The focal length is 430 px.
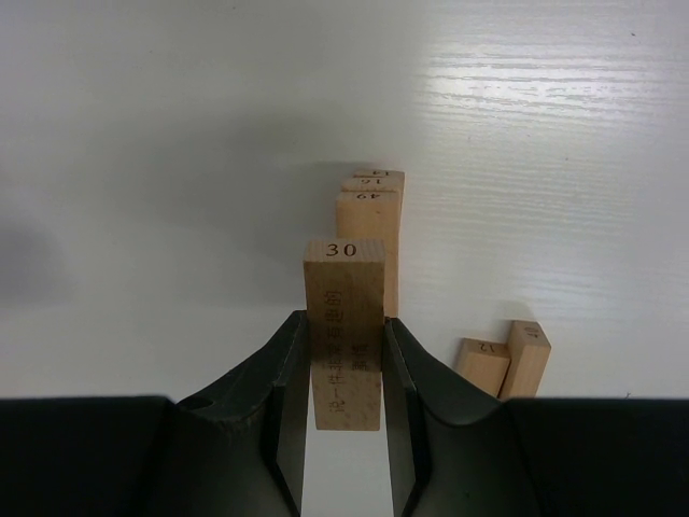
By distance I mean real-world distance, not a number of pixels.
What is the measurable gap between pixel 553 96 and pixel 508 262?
8.3 centimetres

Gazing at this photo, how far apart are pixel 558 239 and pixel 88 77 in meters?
0.249

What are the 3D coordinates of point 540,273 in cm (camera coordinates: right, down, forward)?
(10.1, 0.5, 22.7)

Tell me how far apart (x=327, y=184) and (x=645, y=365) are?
211 mm

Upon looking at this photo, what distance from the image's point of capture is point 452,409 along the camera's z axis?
0.068 meters

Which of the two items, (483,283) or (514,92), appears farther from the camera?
(483,283)

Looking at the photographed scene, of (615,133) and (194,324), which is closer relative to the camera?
(615,133)

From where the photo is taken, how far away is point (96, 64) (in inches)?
7.95

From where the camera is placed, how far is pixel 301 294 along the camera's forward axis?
0.805ft

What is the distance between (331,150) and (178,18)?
90 mm

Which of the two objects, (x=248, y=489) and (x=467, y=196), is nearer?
(x=248, y=489)

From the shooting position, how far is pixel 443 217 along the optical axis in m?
0.219

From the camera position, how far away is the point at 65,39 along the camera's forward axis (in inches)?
7.81

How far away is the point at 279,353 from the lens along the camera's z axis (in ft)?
0.336

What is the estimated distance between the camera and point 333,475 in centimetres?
30.6

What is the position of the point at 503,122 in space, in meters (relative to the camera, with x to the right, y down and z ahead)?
(0.071, -0.066, 0.197)

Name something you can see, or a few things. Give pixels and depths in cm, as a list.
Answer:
- wood block tower [371,221]: 16.3 cm

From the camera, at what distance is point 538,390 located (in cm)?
25.8
